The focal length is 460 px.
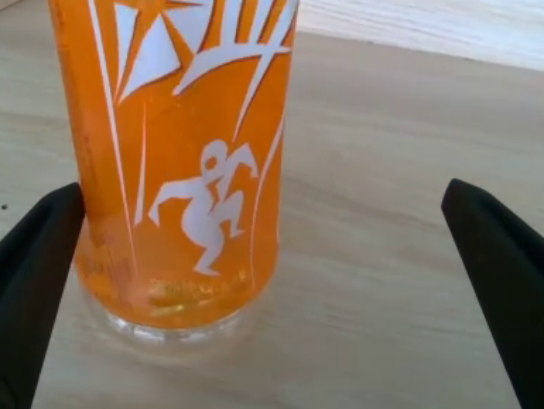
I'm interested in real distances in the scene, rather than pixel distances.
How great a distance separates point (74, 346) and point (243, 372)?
0.06 meters

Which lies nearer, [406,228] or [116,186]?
[116,186]

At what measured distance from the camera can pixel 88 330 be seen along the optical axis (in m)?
0.15

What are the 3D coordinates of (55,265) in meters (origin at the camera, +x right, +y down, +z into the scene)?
(-0.048, 0.013, 0.098)

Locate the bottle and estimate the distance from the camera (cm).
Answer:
(180, 145), 10.0 cm

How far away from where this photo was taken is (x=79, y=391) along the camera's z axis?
0.443 ft

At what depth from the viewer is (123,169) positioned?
0.10 m

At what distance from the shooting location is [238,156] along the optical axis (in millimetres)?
109

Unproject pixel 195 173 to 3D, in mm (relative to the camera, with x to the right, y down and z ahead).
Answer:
(-18, -7, 106)

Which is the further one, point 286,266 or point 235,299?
point 286,266

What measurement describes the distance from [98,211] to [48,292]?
0.098ft

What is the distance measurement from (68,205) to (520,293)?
10.0 centimetres

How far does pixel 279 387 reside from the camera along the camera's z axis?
147 millimetres

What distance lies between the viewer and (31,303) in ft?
0.27

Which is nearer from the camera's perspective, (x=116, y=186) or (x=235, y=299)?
(x=116, y=186)

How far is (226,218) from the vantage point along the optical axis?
0.12m

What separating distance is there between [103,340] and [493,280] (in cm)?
11.8

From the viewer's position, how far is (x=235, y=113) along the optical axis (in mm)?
101
